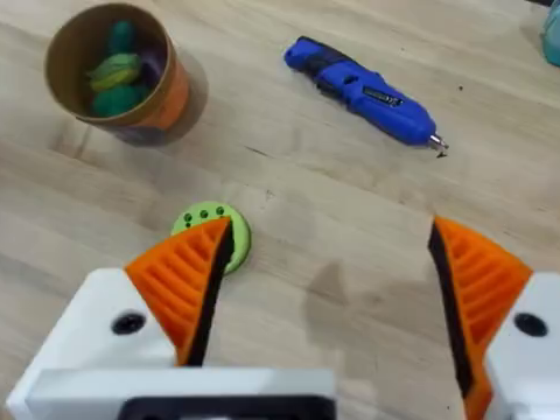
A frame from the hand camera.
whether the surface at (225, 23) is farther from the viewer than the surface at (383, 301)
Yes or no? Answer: Yes
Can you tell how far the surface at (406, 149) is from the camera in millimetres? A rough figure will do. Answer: 507 millimeters
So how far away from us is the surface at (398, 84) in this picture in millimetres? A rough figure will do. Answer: 522 millimeters
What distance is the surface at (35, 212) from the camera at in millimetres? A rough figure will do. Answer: 559 millimeters
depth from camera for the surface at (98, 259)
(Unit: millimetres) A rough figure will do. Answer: 537 millimeters
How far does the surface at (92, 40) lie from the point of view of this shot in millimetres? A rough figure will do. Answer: 511 millimeters
